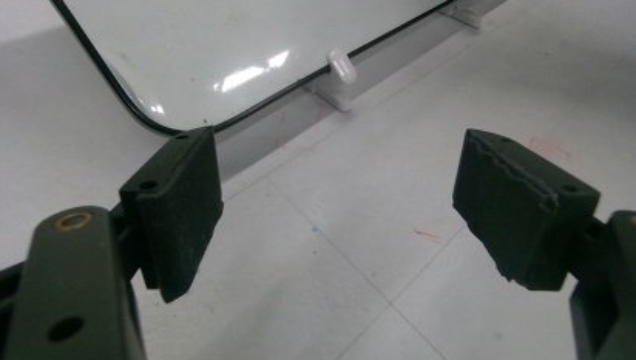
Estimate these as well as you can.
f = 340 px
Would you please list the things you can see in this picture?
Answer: I can see two dark gripper fingers, a glossy panel with a dark edge, small white clip-like pieces, and a pale surface with thin lines and reddish marks.
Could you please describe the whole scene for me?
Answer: Two dark gripper fingers reach in from the left and right over a pale surface marked with thin straight lines and a few reddish-orange marks. Behind them is a glossy, light-coloured panel with a dark edge and a rounded corner, with small white clip-like pieces along its edge. Bright light is reflecting off the panel.
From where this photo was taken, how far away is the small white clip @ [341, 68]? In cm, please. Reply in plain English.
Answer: Depth: 19.8 cm.
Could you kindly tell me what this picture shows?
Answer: It shows an open dark gripper above a pale, lined surface, with a shiny dark-edged panel at the top.
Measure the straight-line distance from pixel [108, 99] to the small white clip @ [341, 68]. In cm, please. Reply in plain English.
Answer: Just about 15.3 cm.
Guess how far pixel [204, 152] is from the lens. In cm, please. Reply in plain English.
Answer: Approximately 10.2 cm.
